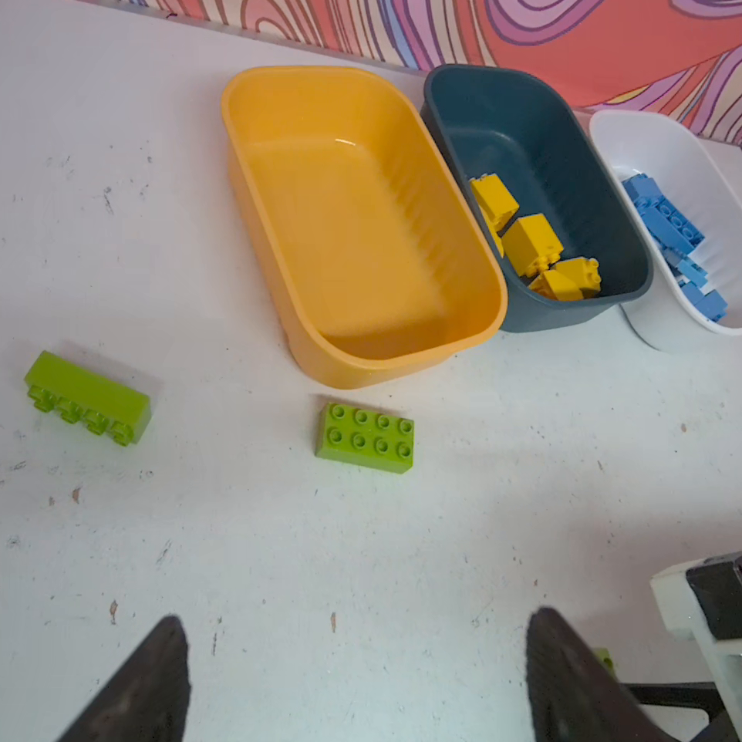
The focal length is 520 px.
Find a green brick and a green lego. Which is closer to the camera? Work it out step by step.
Green brick: at (370, 440), depth ≈ 34.4 cm
Green lego: at (92, 401), depth ≈ 29.0 cm
Compare the depths: 29.0 < 34.4
Closer: green lego
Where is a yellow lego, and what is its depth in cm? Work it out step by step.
Position in the image: (534, 247)
Endpoints: (516, 221), (545, 269)
Span in the image = √((545 − 516)² + (269 − 221)²) = 56 px
Real span ≈ 4.7 cm
Distance = focal length × real span / span in the image = 520 × 4.7 / 56 = 43.6 cm
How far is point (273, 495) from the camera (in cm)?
33.0
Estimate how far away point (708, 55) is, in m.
0.642
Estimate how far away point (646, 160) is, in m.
0.590
